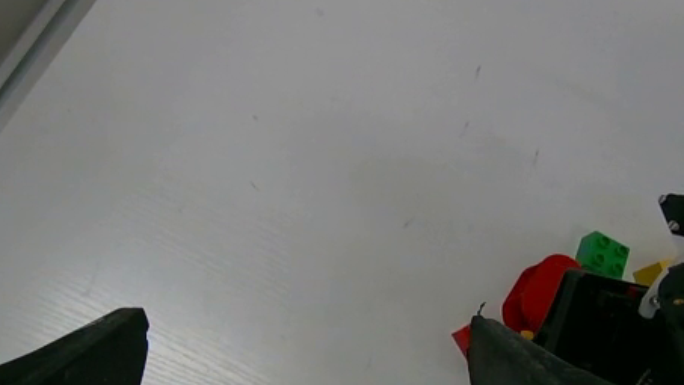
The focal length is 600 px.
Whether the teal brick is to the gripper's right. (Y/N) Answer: Y
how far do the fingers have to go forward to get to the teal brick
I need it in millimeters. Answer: 208
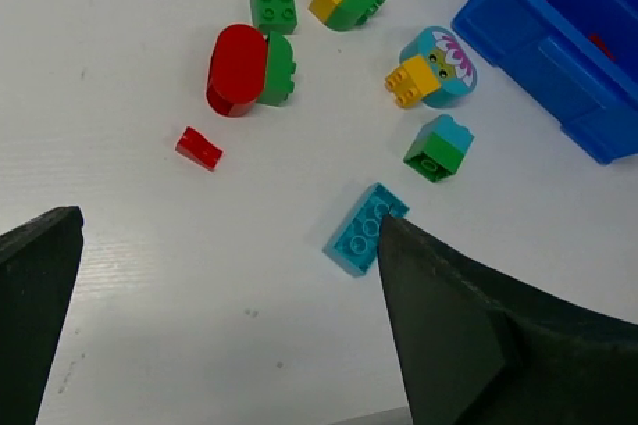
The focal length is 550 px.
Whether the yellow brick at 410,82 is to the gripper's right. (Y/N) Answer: Y
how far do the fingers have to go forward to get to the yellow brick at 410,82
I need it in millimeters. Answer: 242
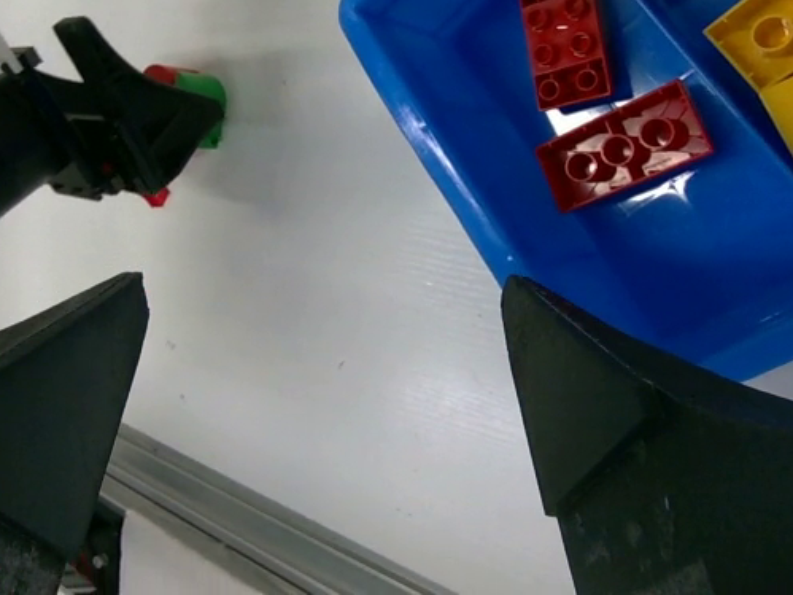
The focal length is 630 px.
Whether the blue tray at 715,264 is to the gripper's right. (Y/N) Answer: Y
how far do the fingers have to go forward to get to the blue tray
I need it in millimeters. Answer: 66
